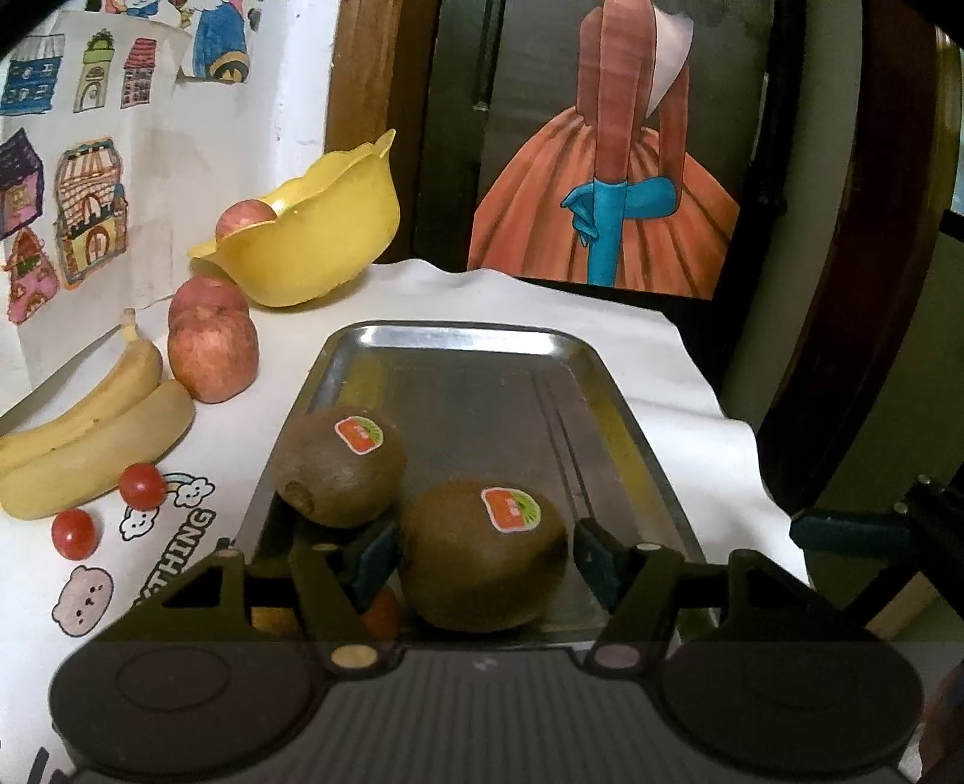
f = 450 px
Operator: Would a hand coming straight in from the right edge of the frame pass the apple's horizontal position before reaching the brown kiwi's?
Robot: no
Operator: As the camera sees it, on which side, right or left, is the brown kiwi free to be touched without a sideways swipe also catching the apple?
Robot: right
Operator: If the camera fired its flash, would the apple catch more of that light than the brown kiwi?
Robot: no
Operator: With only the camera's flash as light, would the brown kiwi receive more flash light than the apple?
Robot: yes
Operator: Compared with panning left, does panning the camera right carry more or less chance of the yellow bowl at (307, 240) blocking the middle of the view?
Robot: less
